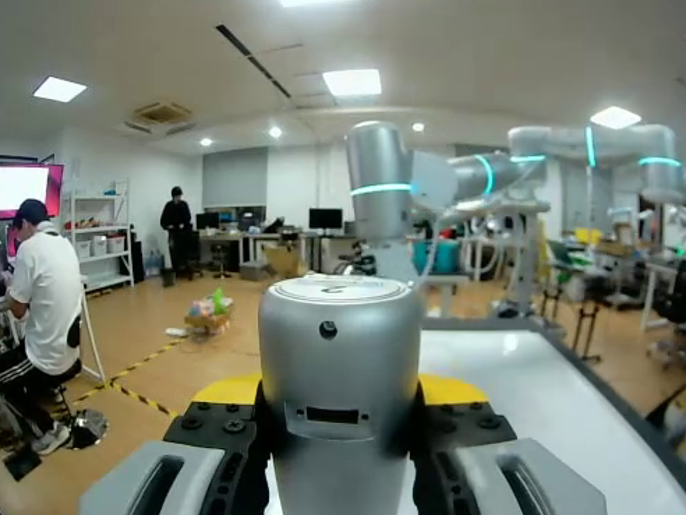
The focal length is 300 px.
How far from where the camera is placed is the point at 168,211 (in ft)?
14.162

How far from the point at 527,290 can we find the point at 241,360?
7.573 feet

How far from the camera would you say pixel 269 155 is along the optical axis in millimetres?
5169

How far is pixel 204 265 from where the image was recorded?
17.094 feet

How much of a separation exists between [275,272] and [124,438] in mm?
3516

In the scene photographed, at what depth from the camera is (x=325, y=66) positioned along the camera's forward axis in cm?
260.1

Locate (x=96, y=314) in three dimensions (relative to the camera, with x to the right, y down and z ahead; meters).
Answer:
(-2.867, 0.690, 2.512)

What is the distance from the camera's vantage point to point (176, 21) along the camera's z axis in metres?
1.467

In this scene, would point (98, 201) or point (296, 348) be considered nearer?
point (296, 348)

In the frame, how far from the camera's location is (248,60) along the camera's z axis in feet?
7.661

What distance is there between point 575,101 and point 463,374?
3872 millimetres

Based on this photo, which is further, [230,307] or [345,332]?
[230,307]

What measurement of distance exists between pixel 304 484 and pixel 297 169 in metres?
5.391

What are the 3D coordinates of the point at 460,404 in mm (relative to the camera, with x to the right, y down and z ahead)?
(35, 45, 77)

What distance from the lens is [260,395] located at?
87 millimetres

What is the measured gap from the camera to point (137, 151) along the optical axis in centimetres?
397.8

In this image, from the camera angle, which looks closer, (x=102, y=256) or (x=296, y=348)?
(x=296, y=348)
